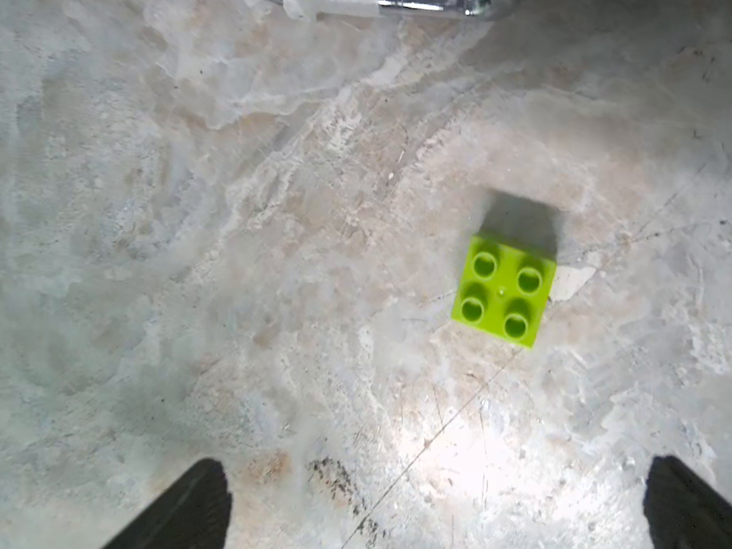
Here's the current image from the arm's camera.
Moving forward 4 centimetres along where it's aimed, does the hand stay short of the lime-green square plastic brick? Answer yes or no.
yes

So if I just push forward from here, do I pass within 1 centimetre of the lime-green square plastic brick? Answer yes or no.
no

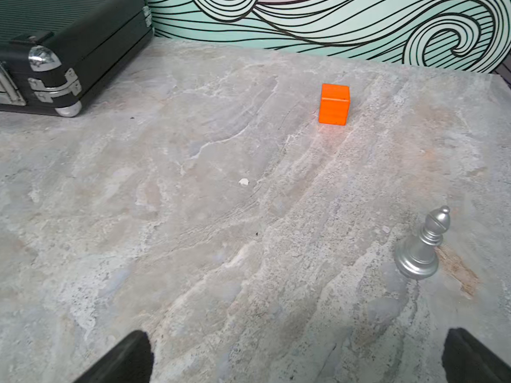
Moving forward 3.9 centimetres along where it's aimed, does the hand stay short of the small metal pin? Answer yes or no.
yes

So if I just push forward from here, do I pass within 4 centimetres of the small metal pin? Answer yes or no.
no

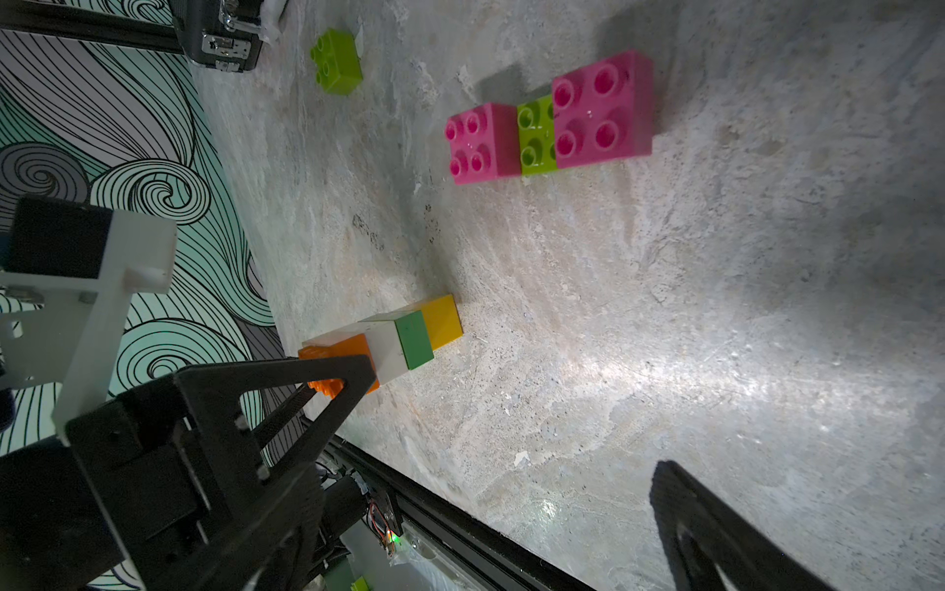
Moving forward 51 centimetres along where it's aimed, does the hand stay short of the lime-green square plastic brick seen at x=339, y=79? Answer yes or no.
no

